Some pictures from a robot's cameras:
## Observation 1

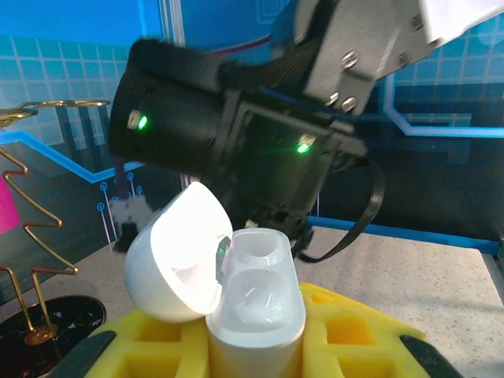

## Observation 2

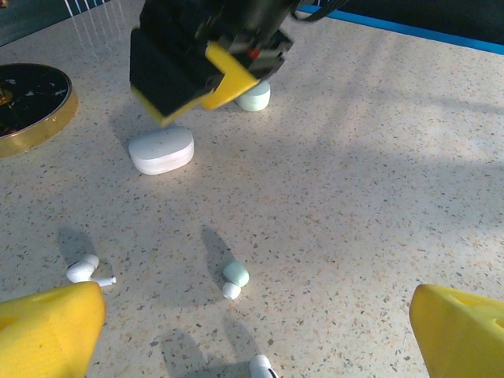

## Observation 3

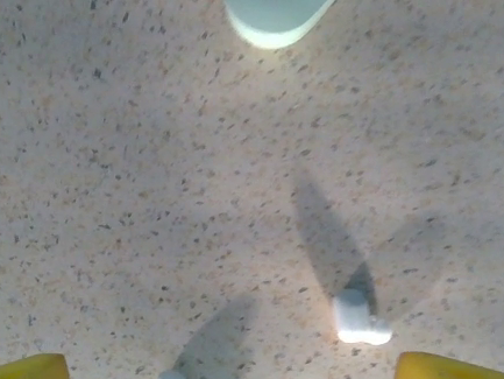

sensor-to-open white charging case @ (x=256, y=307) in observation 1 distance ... 2.5 in.
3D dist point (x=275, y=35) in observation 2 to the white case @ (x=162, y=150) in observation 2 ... 5.3 in.
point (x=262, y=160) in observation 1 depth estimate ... 6.8 in.
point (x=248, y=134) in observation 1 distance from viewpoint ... 7.0 in.
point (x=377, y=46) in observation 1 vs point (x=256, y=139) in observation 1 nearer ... Point (x=377, y=46) in observation 1.
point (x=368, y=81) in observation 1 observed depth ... 5.6 in.
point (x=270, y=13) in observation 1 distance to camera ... 25.8 in.
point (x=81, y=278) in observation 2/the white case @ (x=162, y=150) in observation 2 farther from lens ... The white case @ (x=162, y=150) in observation 2.
